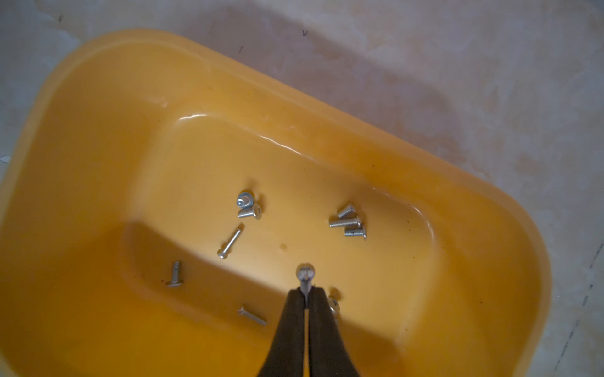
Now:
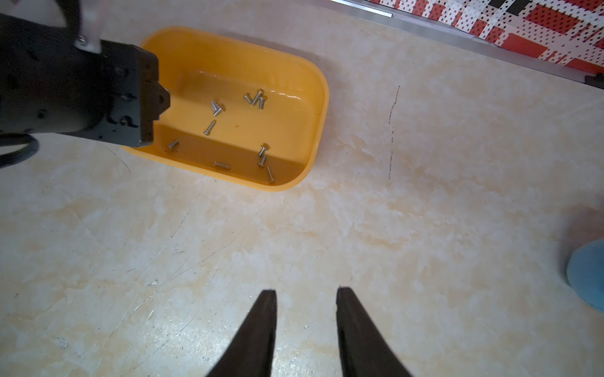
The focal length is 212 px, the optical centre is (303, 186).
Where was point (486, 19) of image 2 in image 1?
out of view
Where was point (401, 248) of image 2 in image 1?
out of view
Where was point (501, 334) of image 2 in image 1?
out of view
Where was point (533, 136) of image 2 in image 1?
out of view
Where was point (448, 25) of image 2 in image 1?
out of view
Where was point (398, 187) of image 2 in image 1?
out of view
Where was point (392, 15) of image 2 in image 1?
out of view
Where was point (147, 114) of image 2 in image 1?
moved
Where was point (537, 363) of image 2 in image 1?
out of view
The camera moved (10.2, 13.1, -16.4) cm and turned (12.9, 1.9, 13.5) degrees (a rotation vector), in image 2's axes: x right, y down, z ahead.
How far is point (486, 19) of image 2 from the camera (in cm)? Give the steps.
Same point in image 1: out of view, so can't triangulate
Depth by eye ≈ 36.5 cm
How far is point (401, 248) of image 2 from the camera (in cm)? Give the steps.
Same point in image 1: out of view, so can't triangulate
Depth by eye ≈ 29.5 cm
